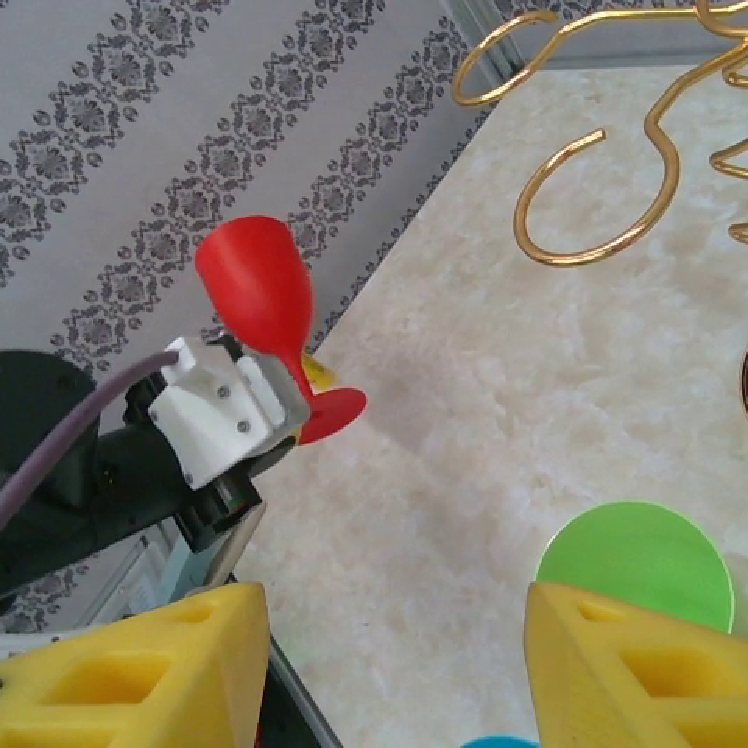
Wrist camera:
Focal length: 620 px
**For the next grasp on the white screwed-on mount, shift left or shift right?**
left

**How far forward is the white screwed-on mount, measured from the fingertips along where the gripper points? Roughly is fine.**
0.20 m

